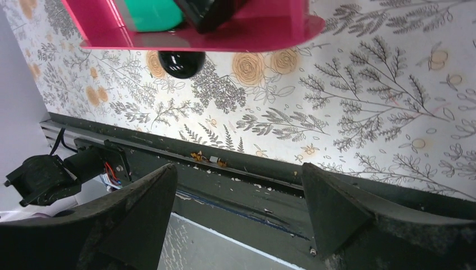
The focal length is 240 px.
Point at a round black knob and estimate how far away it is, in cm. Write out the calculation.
Position in the image: (182, 63)
Edges: (161, 64), (202, 65)
Span in the image = sqrt((202 - 161)^2 + (65 - 64)^2) = 41 px
True span ≈ 2.6 cm
Distance = focal length * true span / span in the image = 240 * 2.6 / 41 = 15.2 cm
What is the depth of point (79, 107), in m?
0.51
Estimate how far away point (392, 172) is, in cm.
22.3
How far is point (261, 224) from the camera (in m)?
0.34
